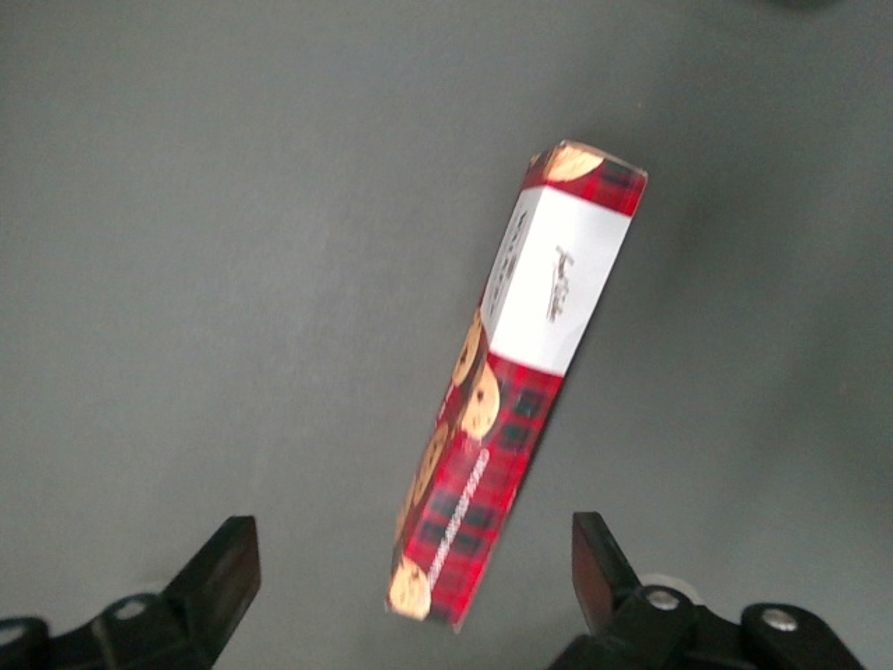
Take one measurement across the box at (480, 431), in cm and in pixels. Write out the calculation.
Actual size: about 23.1 cm
Opposite edges: (404, 616), (598, 151)
Size in the image = sqrt((598 - 404)^2 + (616 - 151)^2) = 504 px
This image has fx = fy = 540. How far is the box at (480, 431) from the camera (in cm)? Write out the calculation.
Distance = focal length * actual size / size in the image = 540 * 23.1 / 504 = 24.8 cm
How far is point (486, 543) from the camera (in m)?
0.25
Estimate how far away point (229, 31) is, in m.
0.29
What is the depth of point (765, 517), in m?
0.34
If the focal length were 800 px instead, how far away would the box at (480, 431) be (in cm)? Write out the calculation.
Distance = focal length * actual size / size in the image = 800 * 23.1 / 504 = 36.7 cm
